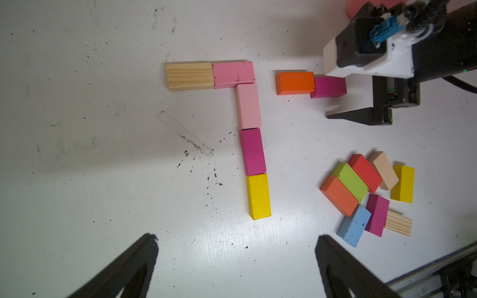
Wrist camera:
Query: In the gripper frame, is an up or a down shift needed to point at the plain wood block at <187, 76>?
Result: Up.
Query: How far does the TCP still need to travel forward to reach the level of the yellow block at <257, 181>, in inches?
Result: Around 5.0 inches.
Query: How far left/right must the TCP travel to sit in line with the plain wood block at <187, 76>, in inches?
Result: Left by 2.6 inches.
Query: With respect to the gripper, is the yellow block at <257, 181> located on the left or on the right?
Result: Right.
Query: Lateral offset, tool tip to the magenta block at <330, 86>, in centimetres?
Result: Right by 15.2 centimetres.
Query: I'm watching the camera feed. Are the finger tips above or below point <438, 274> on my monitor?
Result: Above.
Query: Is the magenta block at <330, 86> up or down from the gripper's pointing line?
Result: Up.
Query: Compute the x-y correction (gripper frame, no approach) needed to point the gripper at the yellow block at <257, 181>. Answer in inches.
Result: Right by 1.1 inches; down by 2.3 inches.
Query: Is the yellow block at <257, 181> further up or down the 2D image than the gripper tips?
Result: Up.
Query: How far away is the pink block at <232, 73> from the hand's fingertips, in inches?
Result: Around 8.0 inches.
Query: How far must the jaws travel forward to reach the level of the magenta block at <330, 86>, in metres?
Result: Around 0.223 metres.
